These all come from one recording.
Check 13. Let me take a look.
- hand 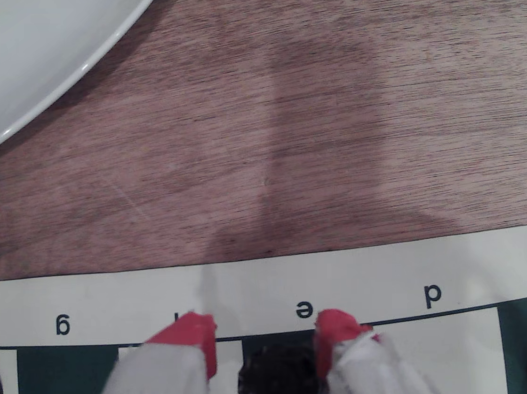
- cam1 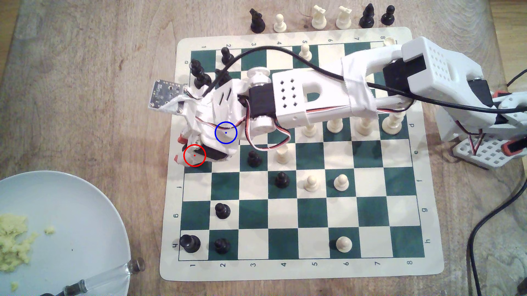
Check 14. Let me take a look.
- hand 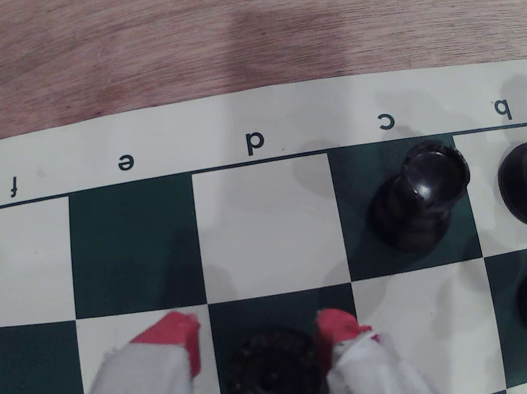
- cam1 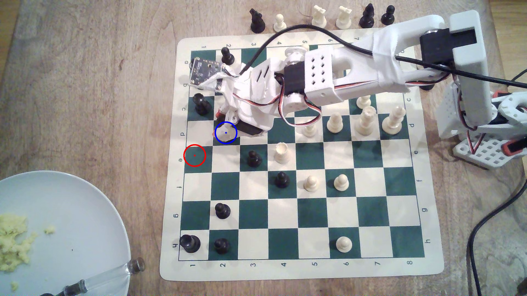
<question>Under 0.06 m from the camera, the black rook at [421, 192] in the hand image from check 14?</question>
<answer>nope</answer>
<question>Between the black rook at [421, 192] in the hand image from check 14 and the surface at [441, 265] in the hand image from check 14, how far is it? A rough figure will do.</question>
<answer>approximately 0.04 m</answer>
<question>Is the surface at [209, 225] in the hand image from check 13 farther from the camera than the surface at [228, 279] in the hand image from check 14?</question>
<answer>yep</answer>
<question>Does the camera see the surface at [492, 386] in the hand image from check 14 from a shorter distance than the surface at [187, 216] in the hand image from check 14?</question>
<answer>yep</answer>
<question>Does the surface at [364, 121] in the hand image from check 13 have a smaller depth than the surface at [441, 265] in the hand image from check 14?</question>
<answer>nope</answer>
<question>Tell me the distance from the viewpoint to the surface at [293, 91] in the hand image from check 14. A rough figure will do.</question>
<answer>approximately 0.16 m</answer>
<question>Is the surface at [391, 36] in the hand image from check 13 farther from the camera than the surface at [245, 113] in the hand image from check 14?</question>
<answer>yep</answer>
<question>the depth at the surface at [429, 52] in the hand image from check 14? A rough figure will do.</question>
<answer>approximately 0.17 m</answer>
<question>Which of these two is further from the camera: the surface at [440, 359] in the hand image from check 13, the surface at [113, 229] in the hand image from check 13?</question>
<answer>the surface at [113, 229] in the hand image from check 13</answer>
